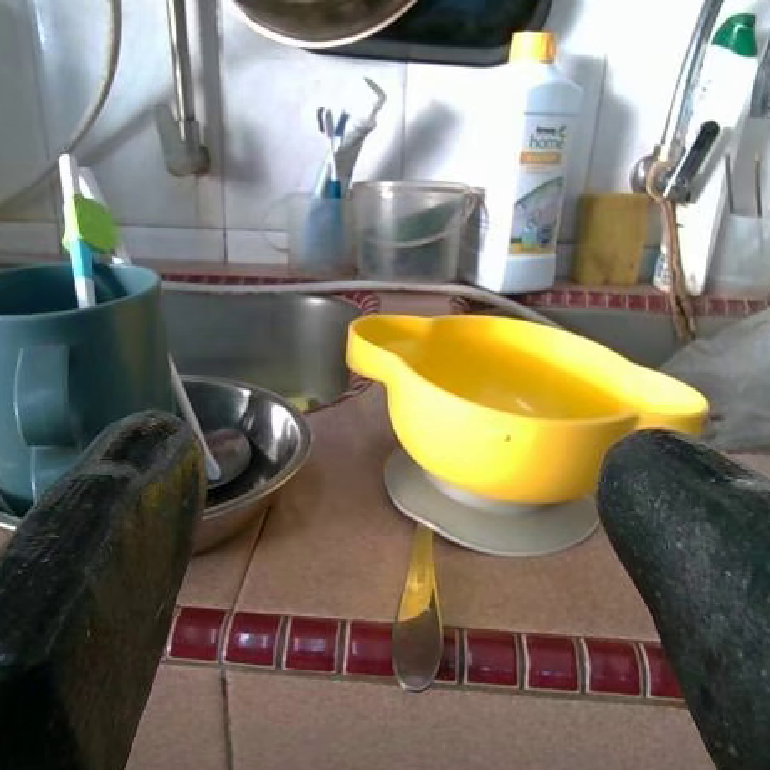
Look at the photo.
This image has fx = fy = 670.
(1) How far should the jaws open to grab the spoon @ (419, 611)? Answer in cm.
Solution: About 1.4 cm.
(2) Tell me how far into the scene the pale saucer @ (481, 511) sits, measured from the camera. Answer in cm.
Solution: About 27.3 cm.
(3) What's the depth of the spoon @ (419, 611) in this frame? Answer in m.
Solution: About 0.230 m.
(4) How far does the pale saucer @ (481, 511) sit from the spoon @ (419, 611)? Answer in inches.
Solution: About 2.3 in.
